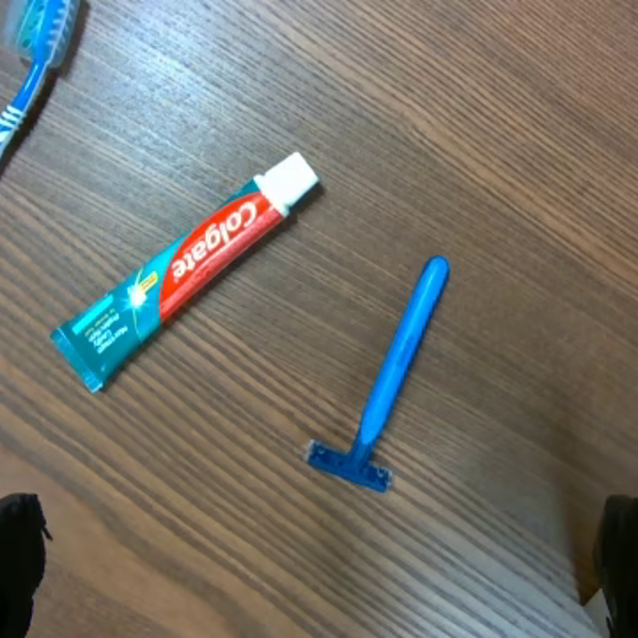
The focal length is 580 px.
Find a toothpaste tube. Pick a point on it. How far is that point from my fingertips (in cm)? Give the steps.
Where the fingertips would meet: pixel (317, 524), depth: about 9.5 cm
Toothpaste tube: pixel (100, 337), depth: about 26.2 cm
Ahead = object depth - fingertip depth = 26.2 - 9.5 = 16.7 cm
Right of the fingertips: about -10.1 cm
Down from the fingertips: about -2.6 cm
Straight-line distance = sqrt(ahead^2 + right^2 + down^2) = sqrt(16.7^2 + (-10.1)^2 + (-2.6)^2) = 19.7 cm
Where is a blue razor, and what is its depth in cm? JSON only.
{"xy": [348, 466], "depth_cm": 26.8}
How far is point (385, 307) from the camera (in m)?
0.27
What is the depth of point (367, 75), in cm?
25.7
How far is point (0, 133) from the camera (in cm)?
25.2
